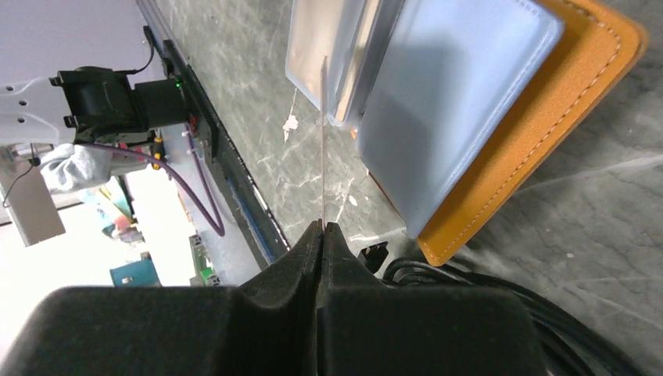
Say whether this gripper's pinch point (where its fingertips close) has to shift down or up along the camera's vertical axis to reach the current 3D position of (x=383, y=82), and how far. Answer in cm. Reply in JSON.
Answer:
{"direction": "up", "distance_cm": 6.2}

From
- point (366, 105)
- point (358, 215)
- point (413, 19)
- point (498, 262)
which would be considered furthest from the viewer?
point (358, 215)

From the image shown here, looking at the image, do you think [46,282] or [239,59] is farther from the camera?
[46,282]

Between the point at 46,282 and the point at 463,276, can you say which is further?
the point at 46,282

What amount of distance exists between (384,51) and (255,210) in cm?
29.5

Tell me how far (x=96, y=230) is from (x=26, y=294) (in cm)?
58.6

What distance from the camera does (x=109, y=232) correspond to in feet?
8.952

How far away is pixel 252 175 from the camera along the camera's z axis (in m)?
0.372

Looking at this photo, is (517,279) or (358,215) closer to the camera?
(517,279)

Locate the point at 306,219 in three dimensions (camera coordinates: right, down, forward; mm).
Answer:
(-27, 28, 285)

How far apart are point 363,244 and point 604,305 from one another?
5.19 inches

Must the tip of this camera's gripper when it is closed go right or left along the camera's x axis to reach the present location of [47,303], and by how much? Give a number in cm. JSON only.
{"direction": "left", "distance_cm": 2.2}

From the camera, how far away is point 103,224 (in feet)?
8.981

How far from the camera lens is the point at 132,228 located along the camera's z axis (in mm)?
2710

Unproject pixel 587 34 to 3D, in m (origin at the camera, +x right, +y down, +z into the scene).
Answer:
(0.059, -0.036, 0.079)

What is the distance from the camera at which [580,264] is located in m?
0.112

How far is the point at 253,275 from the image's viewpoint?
1.603 ft

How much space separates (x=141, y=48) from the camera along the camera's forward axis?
0.686m

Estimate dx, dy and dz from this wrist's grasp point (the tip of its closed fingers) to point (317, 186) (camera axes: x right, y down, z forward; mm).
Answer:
(-9, -18, 102)

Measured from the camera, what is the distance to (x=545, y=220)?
11.7 centimetres

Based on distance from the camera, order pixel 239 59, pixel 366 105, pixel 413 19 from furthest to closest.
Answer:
pixel 239 59 > pixel 366 105 > pixel 413 19

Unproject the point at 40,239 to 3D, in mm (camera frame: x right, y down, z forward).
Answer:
(-757, 134, 853)

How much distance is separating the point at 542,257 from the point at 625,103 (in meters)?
0.058

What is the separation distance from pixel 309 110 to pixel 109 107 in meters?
0.303

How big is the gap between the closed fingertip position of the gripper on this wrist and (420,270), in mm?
57

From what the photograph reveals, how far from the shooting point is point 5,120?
0.338 meters

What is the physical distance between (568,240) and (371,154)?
87 mm
